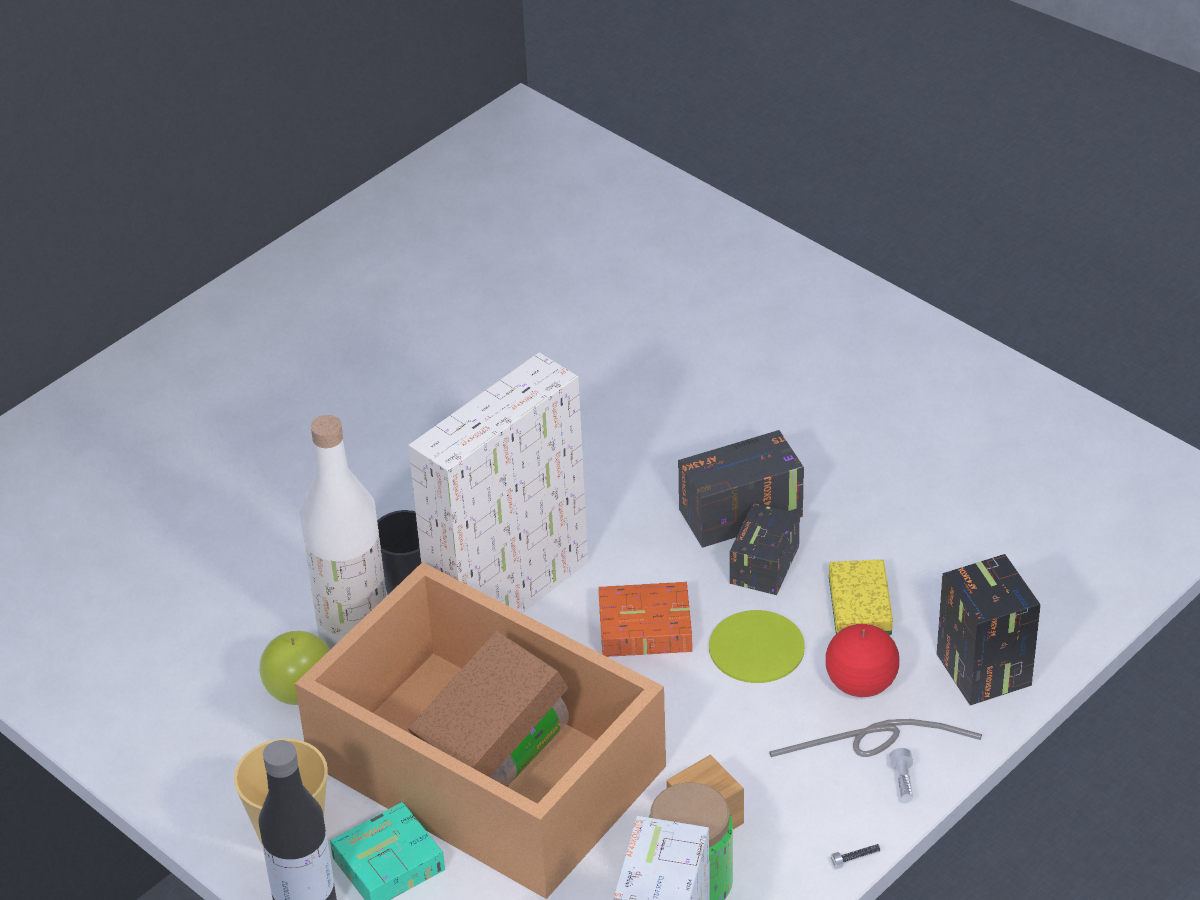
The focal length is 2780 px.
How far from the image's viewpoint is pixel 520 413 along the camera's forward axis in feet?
9.060

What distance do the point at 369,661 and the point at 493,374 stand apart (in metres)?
0.530

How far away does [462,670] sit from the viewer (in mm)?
2726

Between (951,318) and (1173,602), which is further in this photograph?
(951,318)

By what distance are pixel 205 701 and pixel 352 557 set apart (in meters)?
0.229

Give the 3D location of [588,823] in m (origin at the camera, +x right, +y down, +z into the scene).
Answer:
(-0.011, 0.359, 2.672)

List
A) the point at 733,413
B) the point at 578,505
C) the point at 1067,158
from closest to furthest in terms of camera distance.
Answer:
the point at 578,505 → the point at 733,413 → the point at 1067,158

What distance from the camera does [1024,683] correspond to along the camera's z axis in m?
2.829

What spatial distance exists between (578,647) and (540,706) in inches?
2.98

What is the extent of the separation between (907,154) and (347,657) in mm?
2501

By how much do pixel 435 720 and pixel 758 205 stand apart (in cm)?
235.4

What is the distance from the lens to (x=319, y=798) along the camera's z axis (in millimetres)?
2664

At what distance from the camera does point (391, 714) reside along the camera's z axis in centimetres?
283.4

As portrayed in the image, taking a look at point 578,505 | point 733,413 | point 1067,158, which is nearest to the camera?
point 578,505

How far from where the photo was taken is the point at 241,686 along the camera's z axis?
2873mm

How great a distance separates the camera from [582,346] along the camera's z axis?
3242 mm

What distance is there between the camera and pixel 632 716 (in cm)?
266.6

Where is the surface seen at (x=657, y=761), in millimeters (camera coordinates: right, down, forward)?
(57, 309, 2752)

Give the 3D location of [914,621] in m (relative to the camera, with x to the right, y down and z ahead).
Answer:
(0.329, 0.180, 2.907)

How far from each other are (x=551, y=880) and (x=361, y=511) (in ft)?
1.363

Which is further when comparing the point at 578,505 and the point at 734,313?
the point at 734,313

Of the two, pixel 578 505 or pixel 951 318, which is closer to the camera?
pixel 578 505

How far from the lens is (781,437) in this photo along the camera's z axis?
300.7cm
